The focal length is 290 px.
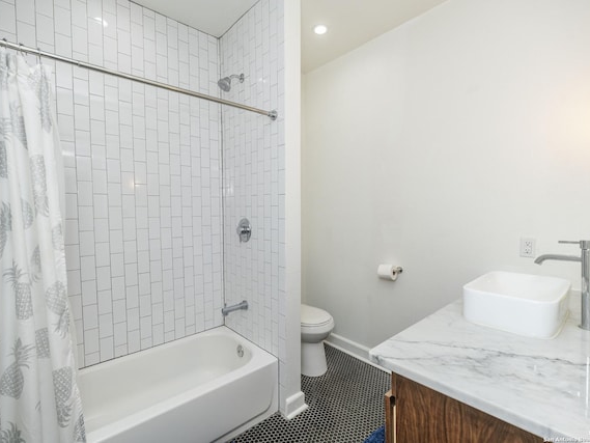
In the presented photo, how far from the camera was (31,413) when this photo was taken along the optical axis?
105cm

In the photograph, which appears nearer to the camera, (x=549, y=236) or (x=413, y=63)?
(x=549, y=236)

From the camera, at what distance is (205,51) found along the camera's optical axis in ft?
7.00

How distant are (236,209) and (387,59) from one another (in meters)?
1.57

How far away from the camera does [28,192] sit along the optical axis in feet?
3.59

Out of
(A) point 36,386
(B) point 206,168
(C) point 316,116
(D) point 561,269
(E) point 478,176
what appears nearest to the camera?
(A) point 36,386

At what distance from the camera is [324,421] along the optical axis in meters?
1.68

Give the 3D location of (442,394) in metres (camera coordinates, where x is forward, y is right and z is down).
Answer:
(0.74, 0.38, 0.45)

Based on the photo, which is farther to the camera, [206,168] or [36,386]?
[206,168]

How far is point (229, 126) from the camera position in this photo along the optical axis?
212cm

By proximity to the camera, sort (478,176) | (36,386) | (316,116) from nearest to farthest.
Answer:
(36,386)
(478,176)
(316,116)

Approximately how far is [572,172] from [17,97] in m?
2.43

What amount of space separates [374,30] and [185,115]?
59.6 inches

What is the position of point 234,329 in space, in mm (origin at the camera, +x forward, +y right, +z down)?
(2152, -448, 808)

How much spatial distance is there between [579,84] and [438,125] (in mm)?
665

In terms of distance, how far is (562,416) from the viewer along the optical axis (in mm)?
588

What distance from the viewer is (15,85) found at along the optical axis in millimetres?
1084

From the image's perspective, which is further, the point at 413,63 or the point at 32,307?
the point at 413,63

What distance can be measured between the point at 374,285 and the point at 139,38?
7.79 feet

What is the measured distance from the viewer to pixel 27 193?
1.09m

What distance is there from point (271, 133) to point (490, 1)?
1.46 m

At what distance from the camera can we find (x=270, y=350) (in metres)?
1.82

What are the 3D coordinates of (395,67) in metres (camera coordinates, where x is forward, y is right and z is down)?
(2.07, 0.73, -1.12)
